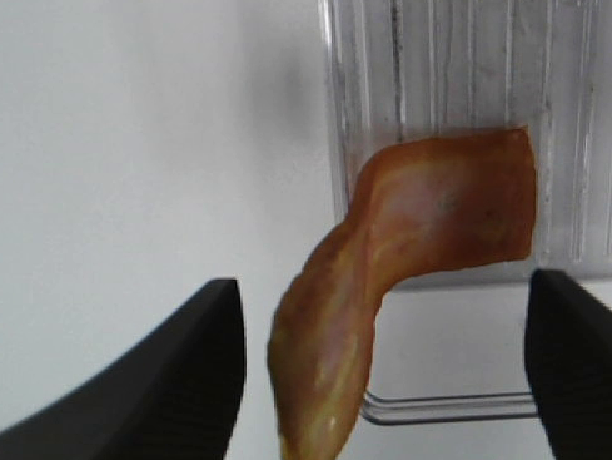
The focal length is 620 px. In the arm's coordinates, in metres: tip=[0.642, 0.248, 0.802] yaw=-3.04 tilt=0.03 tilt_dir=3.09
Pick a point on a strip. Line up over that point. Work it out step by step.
Strip: at (414, 227)
Spot straight below the gripper: (375, 243)
Offset right in the image ≈ 0.014 m
Offset up in the image ≈ -0.013 m (as if seen from straight overhead; perspective puts the point's pixel above the landing spot)
Image right, in the arm's axes = (cos(yaw), sin(yaw)) = (cos(-3.04), sin(-3.04)) = (-0.995, -0.101)
Image up, in the arm's axes = (-sin(yaw), cos(yaw)) = (0.101, -0.995)
Move = offset right × image right + offset up × image up = 0.014 × (-0.995, -0.101) + (-0.013) × (0.101, -0.995) = (-0.015, 0.012) m
New position = tip + move = (0.642, 0.248) + (-0.015, 0.012) = (0.627, 0.260) m
Distance to move = √((-0.015)² + 0.012²) = 0.019 m
Lined up before the move (within 0.02 m)? 0.019 < 0.02, so yes
